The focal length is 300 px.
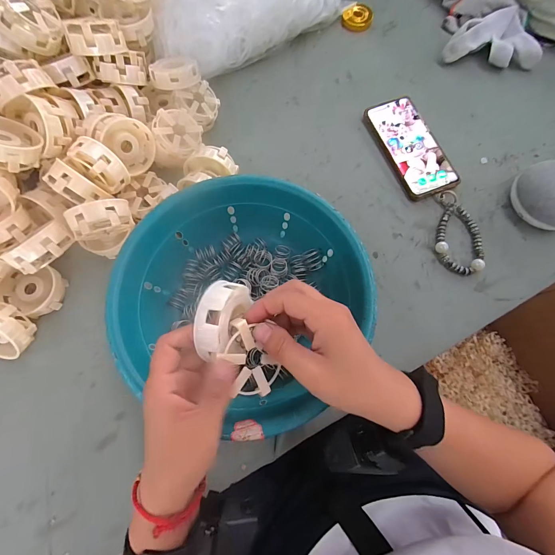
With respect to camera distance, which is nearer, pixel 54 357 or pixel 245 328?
pixel 245 328

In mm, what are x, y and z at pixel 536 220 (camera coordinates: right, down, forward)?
(357, -78, 408)

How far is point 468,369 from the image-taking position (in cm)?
88.6

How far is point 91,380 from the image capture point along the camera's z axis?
351 millimetres

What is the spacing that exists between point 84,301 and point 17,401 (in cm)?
12.6

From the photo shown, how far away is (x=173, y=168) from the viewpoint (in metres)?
0.438

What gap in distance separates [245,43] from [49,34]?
0.255 meters

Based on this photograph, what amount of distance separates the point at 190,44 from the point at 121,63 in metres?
0.105

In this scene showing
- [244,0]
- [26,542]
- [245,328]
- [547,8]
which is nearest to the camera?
[245,328]

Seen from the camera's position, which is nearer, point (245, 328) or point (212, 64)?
point (245, 328)

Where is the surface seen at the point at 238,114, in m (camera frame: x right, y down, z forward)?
(-0.061, -0.255, 0.465)

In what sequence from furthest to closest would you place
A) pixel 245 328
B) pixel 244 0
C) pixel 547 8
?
1. pixel 547 8
2. pixel 244 0
3. pixel 245 328

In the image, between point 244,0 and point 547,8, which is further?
point 547,8

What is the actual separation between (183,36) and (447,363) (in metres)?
1.024

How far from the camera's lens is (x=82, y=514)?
31.3 centimetres

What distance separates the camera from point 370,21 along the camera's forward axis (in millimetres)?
523

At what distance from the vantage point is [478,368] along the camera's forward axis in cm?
88.9

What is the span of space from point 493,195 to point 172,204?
1.478 ft

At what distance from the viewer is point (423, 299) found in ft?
1.293

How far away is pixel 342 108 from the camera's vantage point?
47.4 centimetres

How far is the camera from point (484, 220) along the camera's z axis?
1.403 ft

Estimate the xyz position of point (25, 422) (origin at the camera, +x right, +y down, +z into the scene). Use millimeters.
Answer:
(-279, 160, 328)

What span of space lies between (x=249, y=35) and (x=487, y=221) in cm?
44.9
